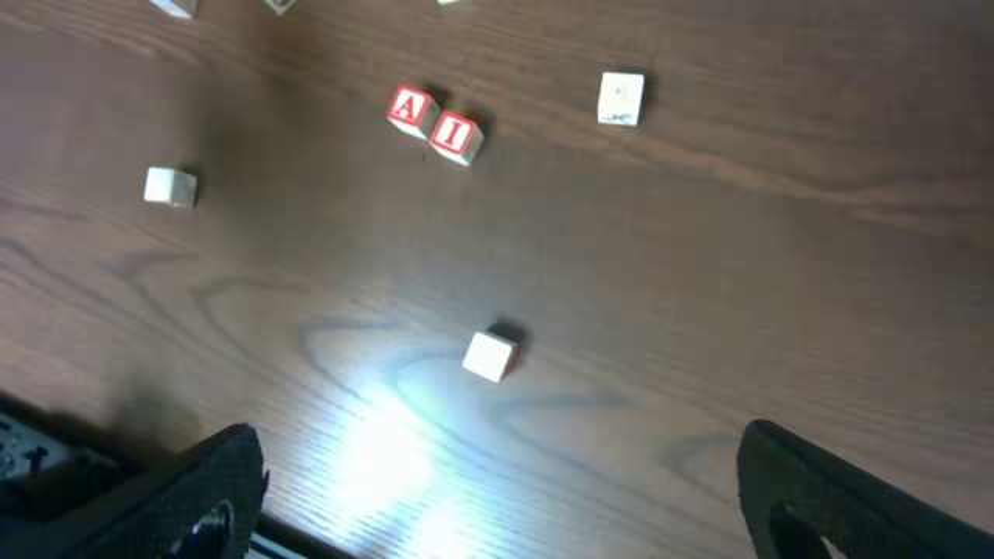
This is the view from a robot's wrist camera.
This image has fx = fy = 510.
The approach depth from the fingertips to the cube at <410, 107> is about 36.2 centimetres.
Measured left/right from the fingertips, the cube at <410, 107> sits 7.0 centimetres to the left.
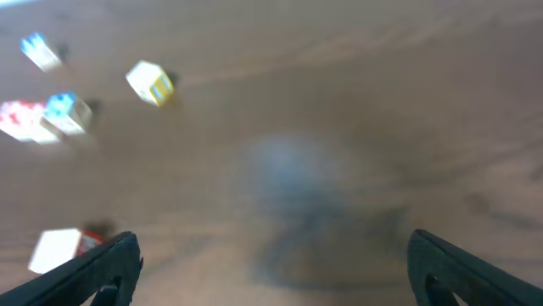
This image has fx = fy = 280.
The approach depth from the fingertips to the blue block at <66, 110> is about 20.9 centimetres.
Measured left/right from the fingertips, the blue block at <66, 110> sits 21.7 centimetres to the left.
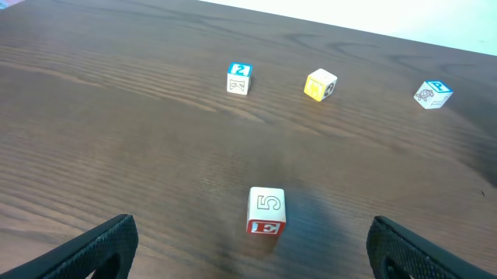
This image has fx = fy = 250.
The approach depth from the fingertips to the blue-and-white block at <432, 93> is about 27.6 centimetres.
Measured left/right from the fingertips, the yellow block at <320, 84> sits 9.5 centimetres to the right.
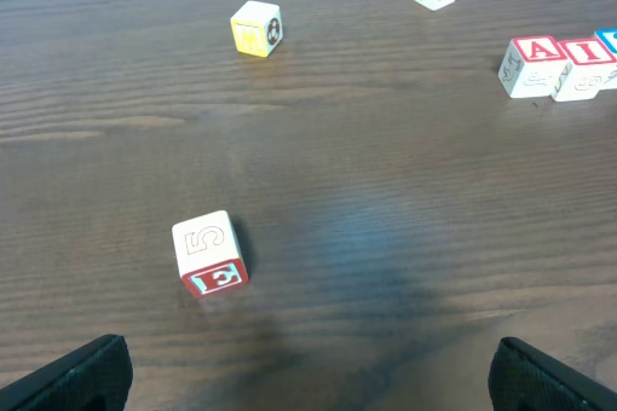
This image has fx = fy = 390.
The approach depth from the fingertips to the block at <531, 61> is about 21.3 centimetres.
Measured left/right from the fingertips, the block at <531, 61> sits 15.3 centimetres to the right.
